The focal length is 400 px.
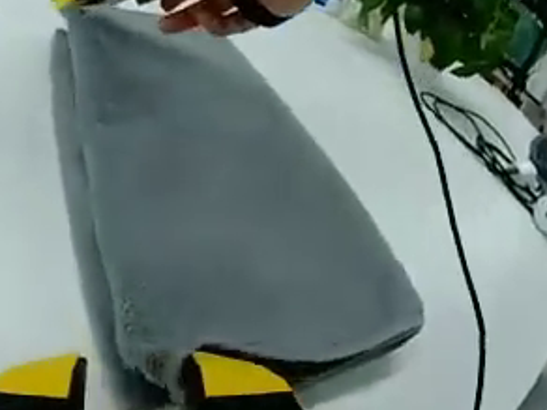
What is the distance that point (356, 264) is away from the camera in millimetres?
232

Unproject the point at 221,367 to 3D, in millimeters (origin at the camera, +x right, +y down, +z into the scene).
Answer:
(-12, 44, 101)

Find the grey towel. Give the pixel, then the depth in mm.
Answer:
(212,199), 224 mm

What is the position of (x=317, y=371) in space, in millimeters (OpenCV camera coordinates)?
(26, 80, 184)

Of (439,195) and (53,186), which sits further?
(439,195)

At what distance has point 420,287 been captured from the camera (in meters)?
0.298

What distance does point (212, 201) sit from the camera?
222mm

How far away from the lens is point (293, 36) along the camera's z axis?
59.4 cm

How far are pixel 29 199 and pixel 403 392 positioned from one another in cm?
25.1

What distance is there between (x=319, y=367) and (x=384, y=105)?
450 millimetres

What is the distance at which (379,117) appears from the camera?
504 millimetres

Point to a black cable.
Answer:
(454, 227)

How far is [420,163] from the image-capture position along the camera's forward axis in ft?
1.513

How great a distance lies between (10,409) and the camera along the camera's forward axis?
0.064m

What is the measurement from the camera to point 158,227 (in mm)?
193

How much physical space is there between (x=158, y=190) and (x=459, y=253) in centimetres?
30.0

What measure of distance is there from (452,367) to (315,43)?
1.708 ft

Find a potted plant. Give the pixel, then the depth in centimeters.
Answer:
(465, 21), 63.2 centimeters

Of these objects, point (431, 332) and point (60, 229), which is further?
point (431, 332)

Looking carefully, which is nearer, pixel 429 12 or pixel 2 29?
pixel 2 29
